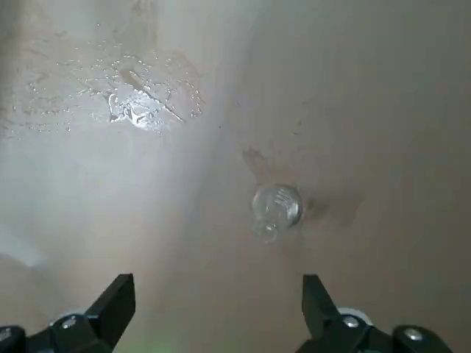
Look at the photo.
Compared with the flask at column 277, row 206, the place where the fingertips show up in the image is lower.
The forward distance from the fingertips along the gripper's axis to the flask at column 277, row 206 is 15.4 in.
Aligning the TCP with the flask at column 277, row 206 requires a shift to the right.
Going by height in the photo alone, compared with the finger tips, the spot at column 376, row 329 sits lower.
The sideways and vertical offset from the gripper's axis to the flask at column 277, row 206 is 3.3 in right and 1.8 in down.
